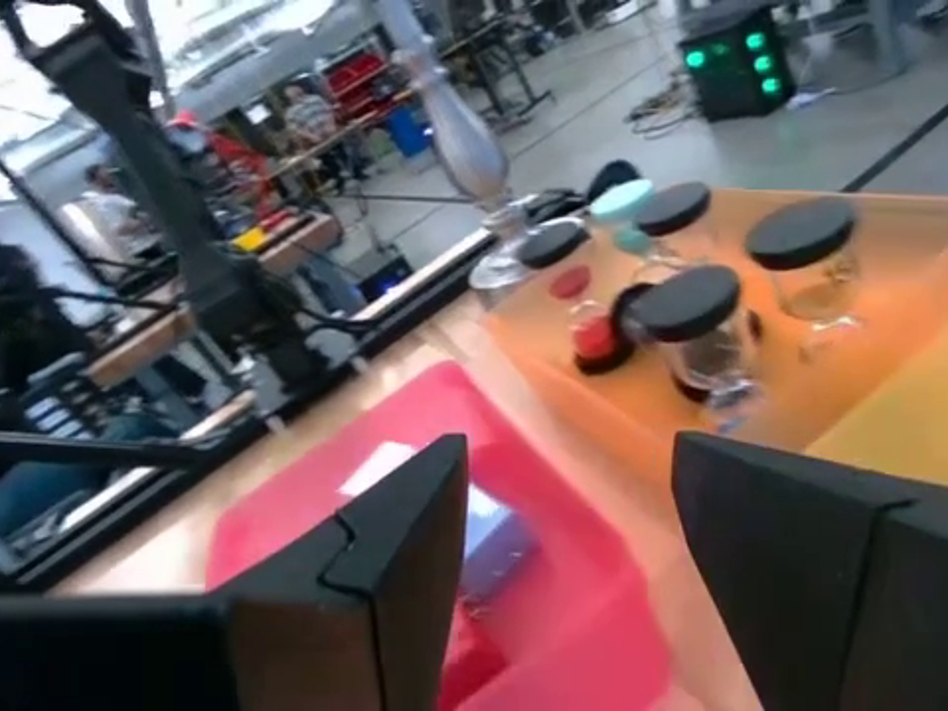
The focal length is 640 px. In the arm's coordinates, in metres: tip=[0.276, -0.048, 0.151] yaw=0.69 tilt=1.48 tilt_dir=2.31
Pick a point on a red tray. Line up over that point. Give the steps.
Red tray: at (611, 668)
Where the gripper would land: below the image
Gap right in the image ≈ -0.046 m
Gap up in the image ≈ 0.062 m
Image right, in the arm's axes = (cos(yaw), sin(yaw)) = (cos(0.69), sin(0.69)) = (0.771, 0.637)
Image up, in the arm's axes = (-sin(yaw), cos(yaw)) = (-0.637, 0.771)
Move = gap right × image right + gap up × image up = -0.046 × (0.771, 0.637) + 0.062 × (-0.637, 0.771) = (-0.075, 0.019) m
New position = tip + move = (0.276, -0.048) + (-0.075, 0.019) = (0.201, -0.029) m
Distance to move = √((-0.075)² + 0.019²) = 0.077 m
Lined up already (within 0.02 m)? 0.077 ≥ 0.02, so no
